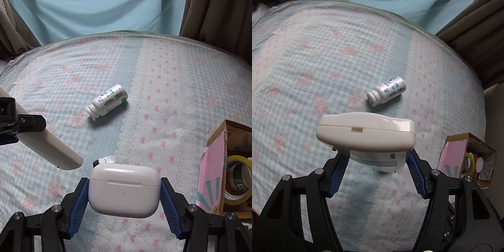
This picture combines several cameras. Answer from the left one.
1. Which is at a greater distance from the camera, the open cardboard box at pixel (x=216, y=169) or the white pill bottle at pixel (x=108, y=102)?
That's the white pill bottle.
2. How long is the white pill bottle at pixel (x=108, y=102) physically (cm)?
I make the white pill bottle at pixel (x=108, y=102) about 10.8 cm.
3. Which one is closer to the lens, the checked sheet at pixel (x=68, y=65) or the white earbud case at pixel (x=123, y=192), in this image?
The white earbud case, I think.
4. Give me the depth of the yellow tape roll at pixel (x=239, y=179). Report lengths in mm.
Depth: 210 mm.
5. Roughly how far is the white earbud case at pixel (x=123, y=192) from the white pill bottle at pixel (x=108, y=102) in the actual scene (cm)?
Looks like 26.4 cm.
